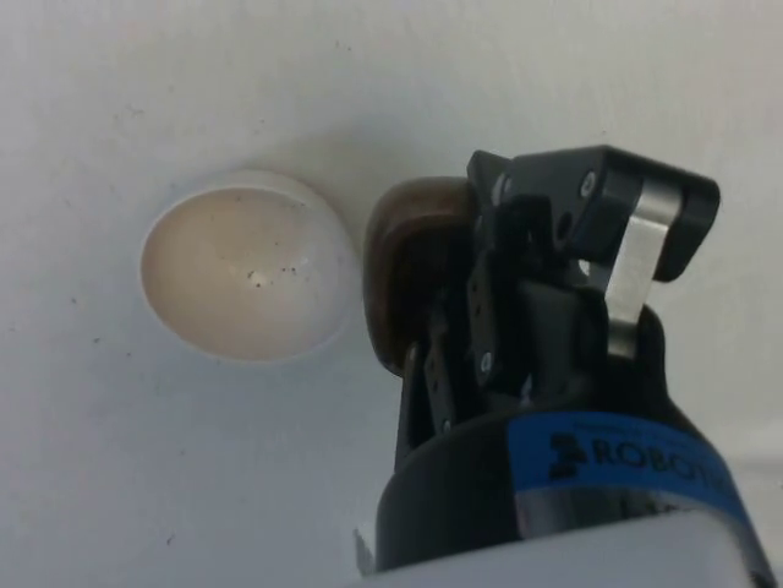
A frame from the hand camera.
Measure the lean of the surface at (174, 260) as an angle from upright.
roughly 20 deg
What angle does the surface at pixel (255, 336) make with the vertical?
roughly 8 deg
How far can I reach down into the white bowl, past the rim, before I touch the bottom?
roughly 0.052m
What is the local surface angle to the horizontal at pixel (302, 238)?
roughly 12 deg
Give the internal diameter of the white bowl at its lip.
roughly 0.112m
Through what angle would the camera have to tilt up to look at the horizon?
roughly 54 deg
